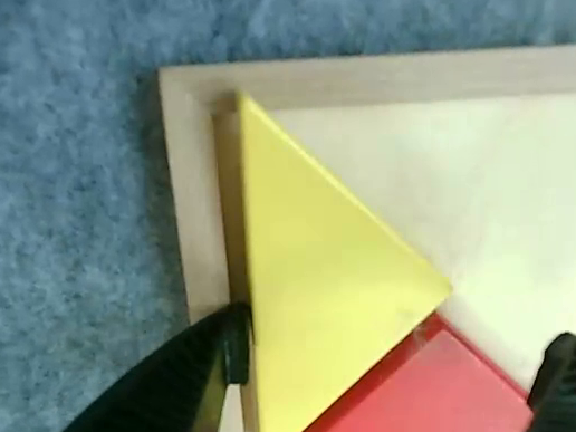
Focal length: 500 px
1. Could you estimate how far the yellow triangle near (315, 279) is from the camera, in cm? Reply in plain English.
Relative to the camera, the yellow triangle near (315, 279) sits at a depth of 11 cm.
2. Okay, pixel (491, 389) versus pixel (338, 74): which one's closer to the camera? Reply in plain English.
Of pixel (491, 389) and pixel (338, 74), nearest the camera position is pixel (338, 74).
3. Could you estimate how far the tray near (186, 212) is from the camera, in cm? Reply in plain English.
In camera coordinates, the tray near (186, 212) has a depth of 11 cm.
4. What is the true 3D distance from the yellow triangle near (315, 279) to the tray near (186, 212), in cm? Reply in plain English.
In the real scene, the yellow triangle near (315, 279) and the tray near (186, 212) are separated by 3 cm, point to point.
5. Please report the distance between the lens and pixel (356, 89). In cm, please. Reply in plain English.
From the lens, pixel (356, 89) is about 10 cm away.
6. Next, the distance between pixel (514, 180) and pixel (216, 260). In cm, please. Reply in plain English.
The direct distance between pixel (514, 180) and pixel (216, 260) works out to 7 cm.
7. Is pixel (514, 180) out past 15 cm from the camera?
No.
8. What's the straight distance from pixel (356, 89) over to pixel (491, 389), in cm? Reply in plain English.
Going straight from pixel (356, 89) to pixel (491, 389) covers 8 cm.
